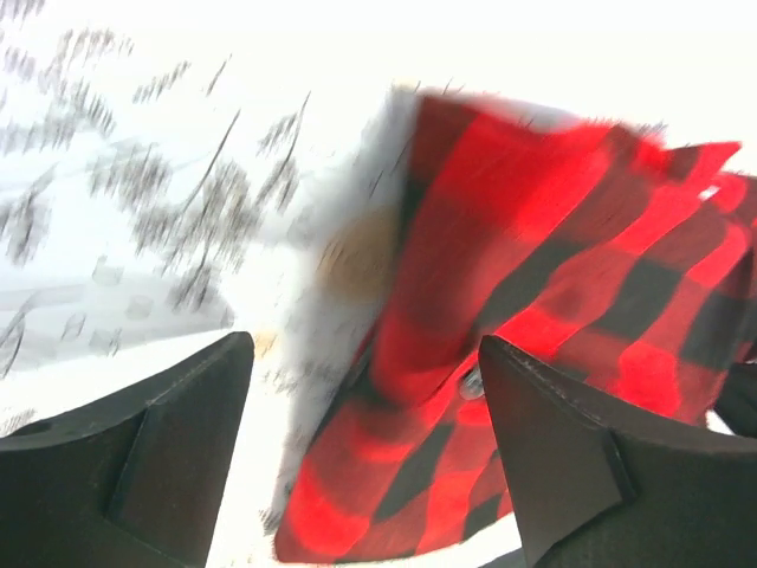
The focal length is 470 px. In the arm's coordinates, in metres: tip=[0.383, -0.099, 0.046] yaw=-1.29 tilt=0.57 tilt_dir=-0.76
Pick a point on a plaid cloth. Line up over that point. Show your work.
Plaid cloth: pixel (580, 245)
Going straight down, the gripper lands at: (327, 298)
Offset right in the picture ≈ 0.068 m
Offset up in the picture ≈ 0.026 m
Picture right, in the arm's axes = (cos(yaw), sin(yaw)) = (cos(-1.29), sin(-1.29)) = (0.277, -0.961)
Picture up, in the arm's axes = (-sin(yaw), cos(yaw)) = (0.961, 0.277)
Move = offset right · picture right + offset up · picture up = 0.068 · (0.277, -0.961) + 0.026 · (0.961, 0.277) = (0.044, -0.058) m
Target = tip + move = (0.383, -0.099) + (0.044, -0.058) = (0.427, -0.157) m
Length of the move = √(0.044² + (-0.058)²) = 0.073 m
Lined up to begin with (within 0.02 m)? 0.073 ≥ 0.02, so no
